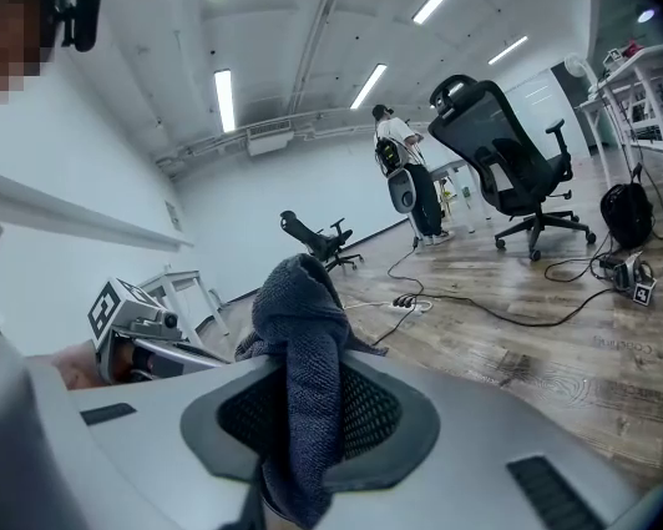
Going by depth from the camera, is the spot at pixel [148, 252] the nearer one relative to the spot at pixel [324, 100]? (yes/no)
Yes.
Distance of the spot at pixel [148, 252] relative to the spot at pixel [261, 165]?
2.78 meters.
What's the depth to the spot at pixel [332, 120]?
3.69 meters.
How far apart, point to point, are the spot at pixel [303, 205] and the spot at pixel [324, 100]?
2.30 meters.
Please tell me the depth of the spot at pixel [261, 165] as seen from the camera.
3.55 meters.
